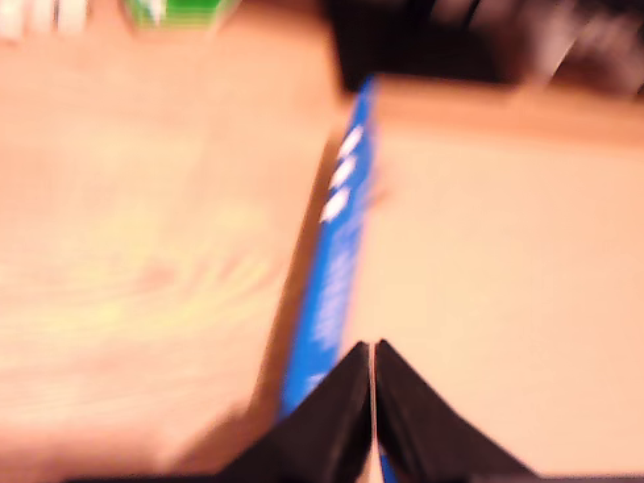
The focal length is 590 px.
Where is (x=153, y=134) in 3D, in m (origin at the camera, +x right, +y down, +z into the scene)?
(-0.103, -0.066, 0.371)

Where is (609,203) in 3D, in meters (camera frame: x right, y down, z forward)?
(0.261, -0.035, 0.529)

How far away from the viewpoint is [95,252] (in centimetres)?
30.7

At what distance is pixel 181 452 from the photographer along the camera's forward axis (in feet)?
0.870

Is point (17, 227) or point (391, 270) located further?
point (391, 270)

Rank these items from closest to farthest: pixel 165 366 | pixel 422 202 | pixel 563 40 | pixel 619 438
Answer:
pixel 165 366
pixel 619 438
pixel 422 202
pixel 563 40

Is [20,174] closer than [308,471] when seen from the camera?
No

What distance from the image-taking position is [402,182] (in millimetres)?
436

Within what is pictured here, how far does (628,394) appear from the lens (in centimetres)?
38.8

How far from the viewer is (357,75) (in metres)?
0.493

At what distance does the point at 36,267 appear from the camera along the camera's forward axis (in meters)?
0.291

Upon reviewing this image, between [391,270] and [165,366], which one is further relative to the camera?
[391,270]

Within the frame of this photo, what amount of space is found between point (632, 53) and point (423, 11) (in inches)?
9.89

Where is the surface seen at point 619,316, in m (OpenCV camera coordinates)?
(0.222, 0.056, 0.435)

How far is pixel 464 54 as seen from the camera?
586 millimetres

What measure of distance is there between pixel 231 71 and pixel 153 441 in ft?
0.900

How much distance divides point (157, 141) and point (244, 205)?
0.066 m

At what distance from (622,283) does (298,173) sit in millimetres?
273

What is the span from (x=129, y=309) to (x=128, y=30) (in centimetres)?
22.6

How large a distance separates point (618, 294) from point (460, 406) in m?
0.198

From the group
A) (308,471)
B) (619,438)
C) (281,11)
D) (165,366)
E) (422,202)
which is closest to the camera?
(308,471)

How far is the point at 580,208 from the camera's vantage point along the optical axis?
507 millimetres

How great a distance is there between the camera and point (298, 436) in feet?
0.297
